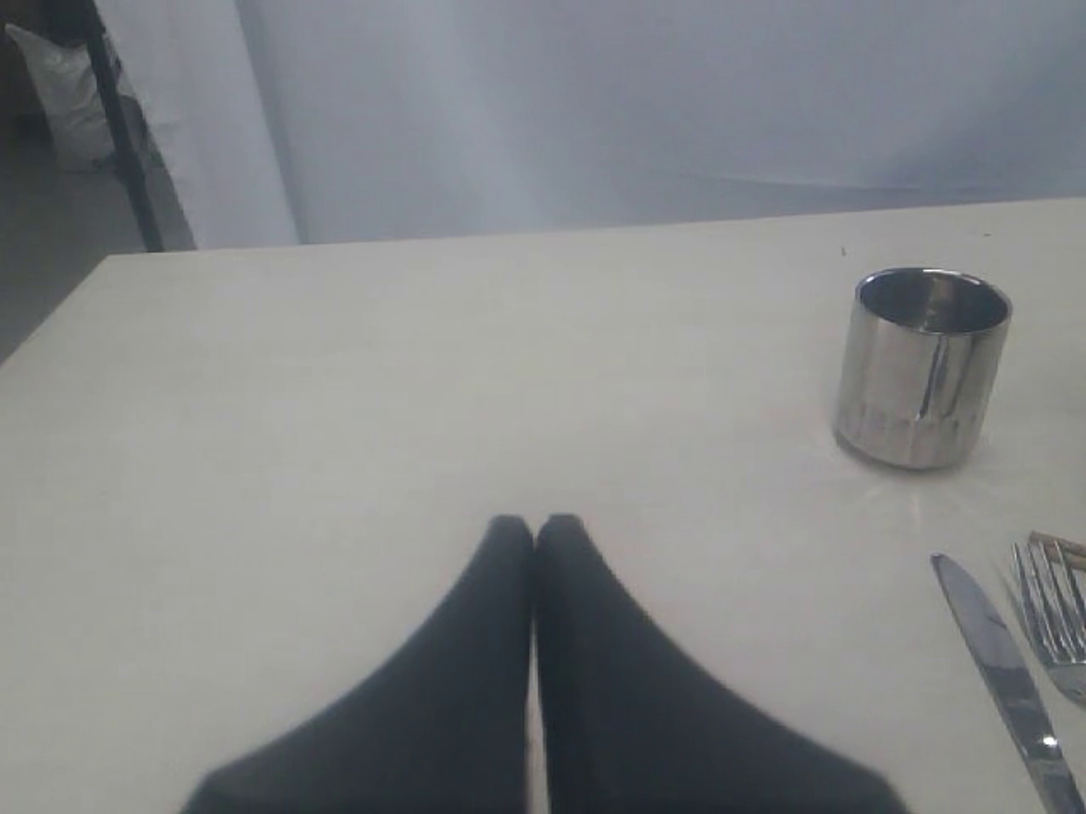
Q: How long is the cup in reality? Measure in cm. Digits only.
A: 10.1
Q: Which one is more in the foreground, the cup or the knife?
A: knife
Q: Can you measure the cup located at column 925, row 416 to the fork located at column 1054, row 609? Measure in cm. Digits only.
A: 9.5
